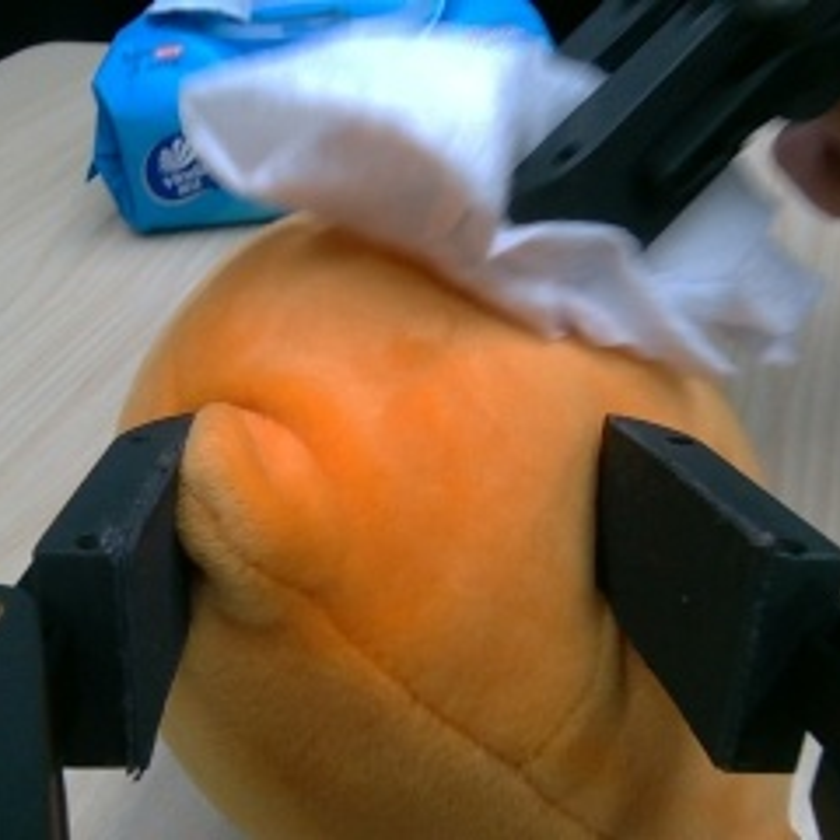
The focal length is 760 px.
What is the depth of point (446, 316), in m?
0.107
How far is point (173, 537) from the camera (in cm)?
8.0
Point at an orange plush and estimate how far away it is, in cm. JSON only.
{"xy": [418, 698], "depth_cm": 8.1}
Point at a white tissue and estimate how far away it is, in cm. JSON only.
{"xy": [372, 127], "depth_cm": 8.9}
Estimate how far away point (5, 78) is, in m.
0.534
